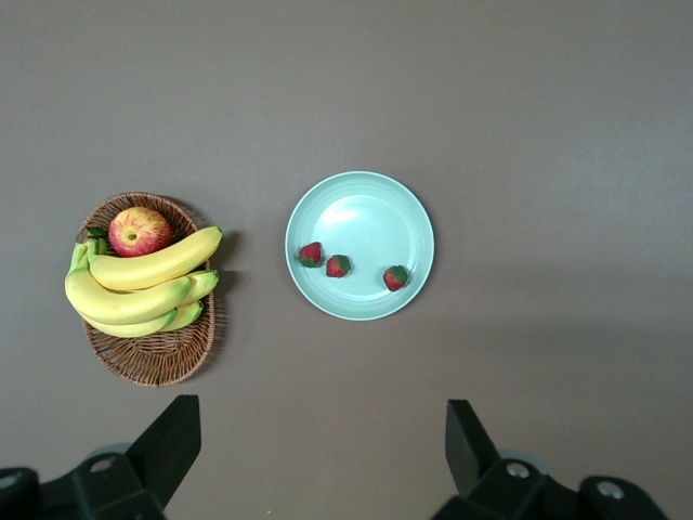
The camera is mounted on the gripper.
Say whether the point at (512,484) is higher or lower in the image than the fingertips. lower
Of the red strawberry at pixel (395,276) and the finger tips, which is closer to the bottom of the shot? the finger tips
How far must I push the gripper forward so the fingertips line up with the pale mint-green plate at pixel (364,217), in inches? 16.6 inches
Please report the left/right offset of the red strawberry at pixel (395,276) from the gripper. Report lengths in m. right by 0.070 meters
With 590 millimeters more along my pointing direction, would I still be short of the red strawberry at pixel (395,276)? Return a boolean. false
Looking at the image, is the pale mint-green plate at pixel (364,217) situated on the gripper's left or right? right
